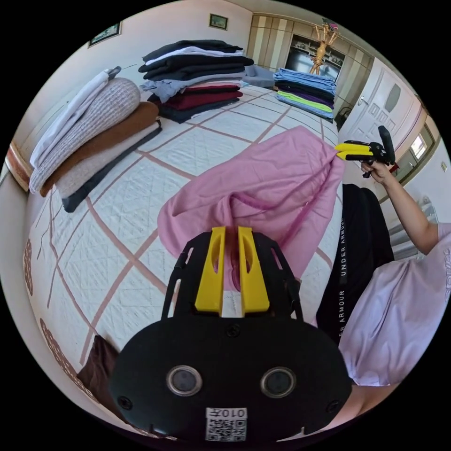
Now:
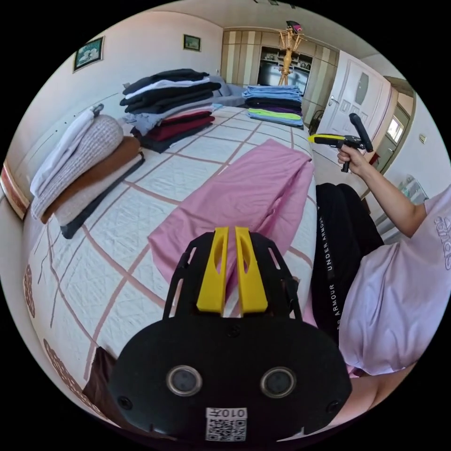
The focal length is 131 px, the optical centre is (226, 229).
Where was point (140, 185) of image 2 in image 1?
[155, 155]
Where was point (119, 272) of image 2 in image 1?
[124, 254]
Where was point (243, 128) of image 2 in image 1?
[272, 109]
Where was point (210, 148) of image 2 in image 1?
[237, 124]
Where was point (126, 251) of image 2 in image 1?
[133, 230]
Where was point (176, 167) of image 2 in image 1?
[198, 139]
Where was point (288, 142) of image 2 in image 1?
[318, 132]
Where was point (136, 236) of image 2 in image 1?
[147, 213]
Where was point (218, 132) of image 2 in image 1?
[245, 109]
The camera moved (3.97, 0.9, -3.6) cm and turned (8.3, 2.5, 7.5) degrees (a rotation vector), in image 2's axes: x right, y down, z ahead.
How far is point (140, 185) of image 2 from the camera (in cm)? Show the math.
Same point in image 1: (155, 155)
Lens distortion: too large to triangulate
Depth: about 34.7 cm
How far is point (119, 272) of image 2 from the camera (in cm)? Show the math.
Same point in image 1: (124, 254)
Lens distortion: too large to triangulate
Depth: about 22.1 cm
